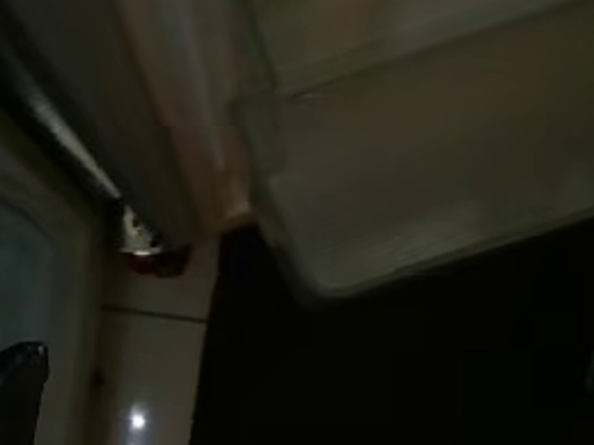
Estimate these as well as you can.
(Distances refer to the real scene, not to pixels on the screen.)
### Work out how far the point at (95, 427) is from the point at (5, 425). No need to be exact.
61 centimeters

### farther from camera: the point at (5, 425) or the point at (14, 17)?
the point at (14, 17)

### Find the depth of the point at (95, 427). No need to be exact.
68 centimeters

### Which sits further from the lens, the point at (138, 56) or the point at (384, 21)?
the point at (384, 21)

